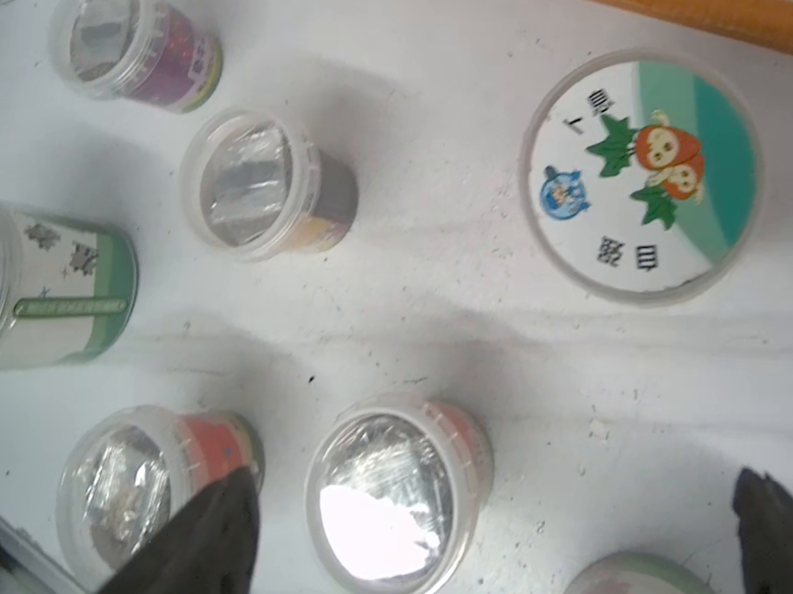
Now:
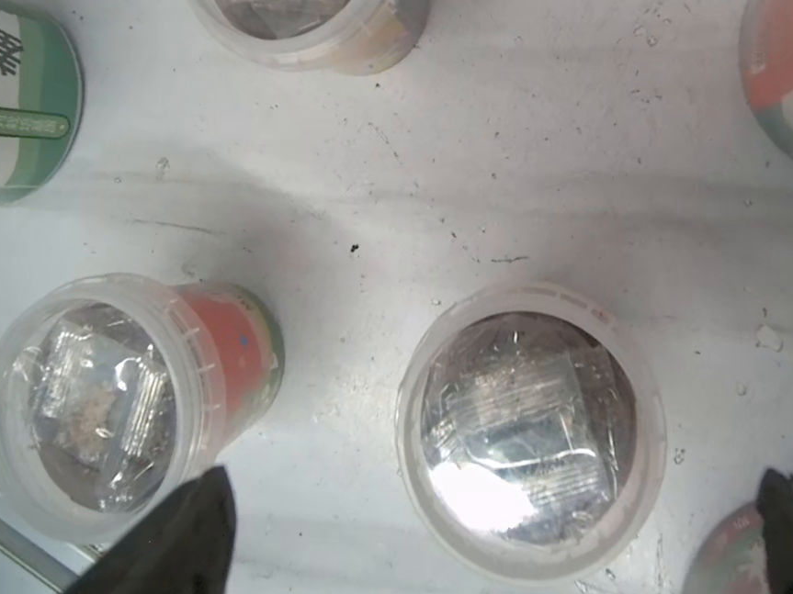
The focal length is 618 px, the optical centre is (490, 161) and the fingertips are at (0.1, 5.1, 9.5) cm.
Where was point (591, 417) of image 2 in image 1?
[424, 484]
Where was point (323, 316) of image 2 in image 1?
[290, 432]
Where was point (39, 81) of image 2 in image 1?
[108, 275]
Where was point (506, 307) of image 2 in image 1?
[371, 410]
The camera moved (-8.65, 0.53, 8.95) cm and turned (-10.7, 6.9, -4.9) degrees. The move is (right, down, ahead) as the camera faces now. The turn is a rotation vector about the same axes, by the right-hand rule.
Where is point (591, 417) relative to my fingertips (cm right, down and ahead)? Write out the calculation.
In image 1: (424, 484)
Lens distortion: small
Without the rotation = (424, 484) rotated by (10.7, -6.9, 4.9) degrees = (334, 345)
Parallax in x = 334 - 591 = -257 px
Pixels from centre = 334 - 490 = -156 px
Depth = (focal length * move right - pixels from centre * move ahead) / parallax = (618 * (-8.65) - (-156) * 8.95) / (-257) = (-5345.7 - (-1396.2)) / (-257) = -3949.5 / (-257) = 15.4 cm
Right of the camera ~ 2.5 cm
Down from the camera ~ 5.9 cm
Offset = (right, down, depth) - fingertips = (2.5, 5.9, 15.4) - (0.1, 5.1, 9.5) = (2.4, 0.8, 5.9) cm
Would closing now pinch that exact spot? no
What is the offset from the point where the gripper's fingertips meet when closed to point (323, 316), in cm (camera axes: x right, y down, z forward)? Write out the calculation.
In image 1: (290, 432)
Lens distortion: small
Without the rotation = (290, 432) rotated by (10.7, -6.9, 4.9) degrees = (201, 292)
Parallax in x = 201 - 323 = -122 px
Pixels from centre = 201 - 490 = -289 px
Depth = (focal length * move right - pixels from centre * move ahead) / parallax = (618 * (-8.65) - (-289) * 8.95) / (-122) = (-5345.7 - (-2586.55)) / (-122) = -2759.15 / (-122) = 22.6 cm
Right of the camera ~ -6.1 cm
Down from the camera ~ 5.3 cm
Offset = (right, down, depth) - fingertips = (-6.1, 5.3, 22.6) - (0.1, 5.1, 9.5) = (-6.2, 0.2, 13.1) cm
Would closing now pinch that exact spot? no
